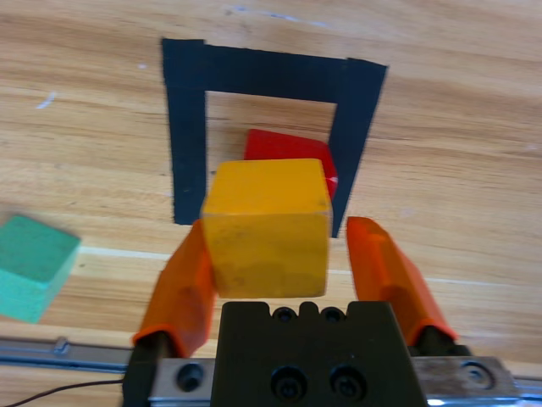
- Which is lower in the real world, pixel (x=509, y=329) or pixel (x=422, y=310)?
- pixel (x=509, y=329)
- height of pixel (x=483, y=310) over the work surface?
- 0 mm
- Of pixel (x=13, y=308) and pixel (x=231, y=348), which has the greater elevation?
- pixel (x=231, y=348)
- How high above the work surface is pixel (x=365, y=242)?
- 72 mm
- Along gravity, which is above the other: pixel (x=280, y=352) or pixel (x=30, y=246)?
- pixel (x=280, y=352)
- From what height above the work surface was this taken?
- 161 mm
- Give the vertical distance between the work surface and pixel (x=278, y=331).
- 118 mm
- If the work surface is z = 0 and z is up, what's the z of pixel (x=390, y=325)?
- 115 mm
